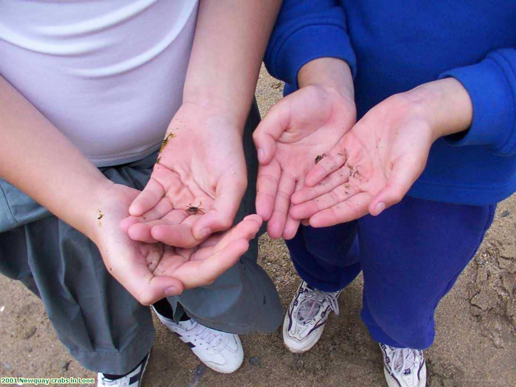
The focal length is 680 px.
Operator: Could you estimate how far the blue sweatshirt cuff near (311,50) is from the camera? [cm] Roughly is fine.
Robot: 84 centimetres
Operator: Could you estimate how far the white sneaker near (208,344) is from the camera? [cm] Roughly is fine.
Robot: 109 centimetres
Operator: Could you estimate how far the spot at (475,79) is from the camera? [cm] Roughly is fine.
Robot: 75 centimetres
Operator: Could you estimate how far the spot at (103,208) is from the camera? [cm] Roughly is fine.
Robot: 77 centimetres
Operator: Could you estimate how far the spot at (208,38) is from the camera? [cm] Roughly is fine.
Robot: 83 centimetres
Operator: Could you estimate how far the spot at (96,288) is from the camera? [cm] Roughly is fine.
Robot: 87 centimetres
